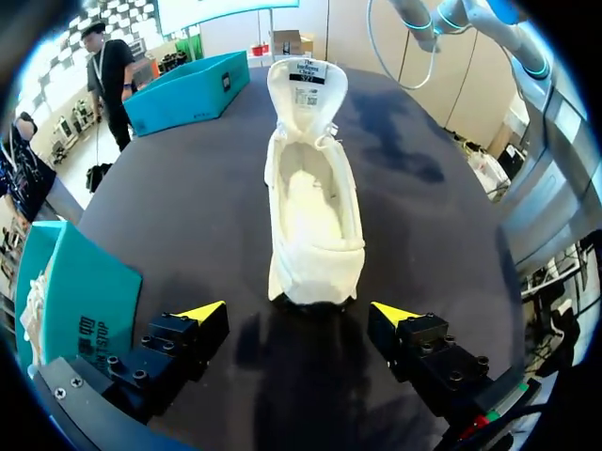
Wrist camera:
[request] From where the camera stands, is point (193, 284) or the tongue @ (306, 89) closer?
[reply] the tongue @ (306, 89)
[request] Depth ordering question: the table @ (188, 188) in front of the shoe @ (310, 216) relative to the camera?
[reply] no
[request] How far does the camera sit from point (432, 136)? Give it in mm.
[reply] 394 mm
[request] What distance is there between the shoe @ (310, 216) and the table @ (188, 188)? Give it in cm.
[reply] 21.1 cm
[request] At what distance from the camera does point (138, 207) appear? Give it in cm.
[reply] 27.2 cm
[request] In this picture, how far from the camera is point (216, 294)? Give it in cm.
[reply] 20.4 cm
